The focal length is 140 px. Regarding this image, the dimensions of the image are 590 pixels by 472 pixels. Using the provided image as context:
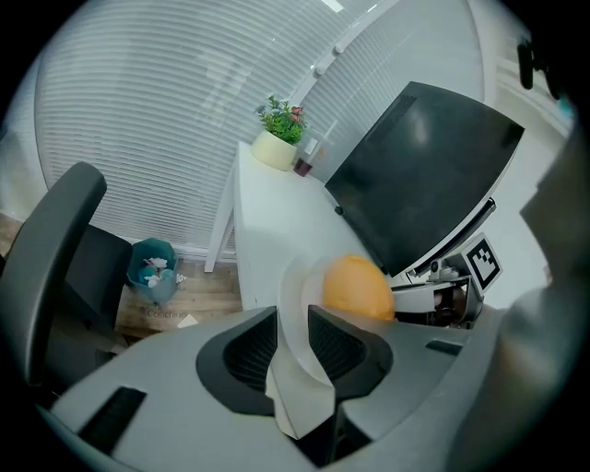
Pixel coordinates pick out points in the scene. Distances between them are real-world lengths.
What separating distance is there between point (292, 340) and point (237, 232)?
0.134 m

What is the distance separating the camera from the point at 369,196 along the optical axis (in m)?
0.317

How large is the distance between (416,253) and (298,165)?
430 millimetres

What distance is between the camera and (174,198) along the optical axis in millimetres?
467

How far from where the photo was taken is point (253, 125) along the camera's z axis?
1.250 feet

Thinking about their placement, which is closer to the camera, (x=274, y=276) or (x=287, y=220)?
(x=274, y=276)

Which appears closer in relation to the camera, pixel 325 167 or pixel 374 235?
pixel 374 235

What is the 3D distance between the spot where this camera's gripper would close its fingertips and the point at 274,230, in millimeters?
102

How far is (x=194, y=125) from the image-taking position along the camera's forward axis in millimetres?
313

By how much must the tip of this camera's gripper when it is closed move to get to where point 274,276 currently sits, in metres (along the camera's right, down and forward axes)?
(-0.028, -0.014, 0.024)

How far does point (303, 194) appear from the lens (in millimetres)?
349

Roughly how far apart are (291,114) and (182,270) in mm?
926

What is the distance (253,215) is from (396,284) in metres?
0.387

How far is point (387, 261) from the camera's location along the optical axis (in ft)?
0.865

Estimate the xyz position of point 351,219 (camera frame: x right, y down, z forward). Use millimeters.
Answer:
(151, -44, 352)

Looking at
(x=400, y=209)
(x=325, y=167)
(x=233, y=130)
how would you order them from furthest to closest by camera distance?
1. (x=325, y=167)
2. (x=233, y=130)
3. (x=400, y=209)

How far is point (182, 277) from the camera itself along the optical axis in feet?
2.158

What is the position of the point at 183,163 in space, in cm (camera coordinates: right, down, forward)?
(-40.0, -26.3, 38.8)

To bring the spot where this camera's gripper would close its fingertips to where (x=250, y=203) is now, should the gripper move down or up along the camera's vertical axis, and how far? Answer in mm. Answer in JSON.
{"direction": "up", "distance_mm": 101}

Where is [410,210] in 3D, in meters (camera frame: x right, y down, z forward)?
(0.239, -0.053, 0.236)

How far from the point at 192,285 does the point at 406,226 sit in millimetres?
975

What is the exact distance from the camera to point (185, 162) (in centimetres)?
38.9

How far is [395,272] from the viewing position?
0.811 feet

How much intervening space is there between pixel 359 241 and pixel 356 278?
0.269 m

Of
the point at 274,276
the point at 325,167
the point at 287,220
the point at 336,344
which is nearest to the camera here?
the point at 336,344

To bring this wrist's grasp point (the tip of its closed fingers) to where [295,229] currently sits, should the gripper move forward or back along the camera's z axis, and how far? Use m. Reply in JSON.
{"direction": "forward", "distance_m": 0.104}

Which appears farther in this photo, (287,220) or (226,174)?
(226,174)
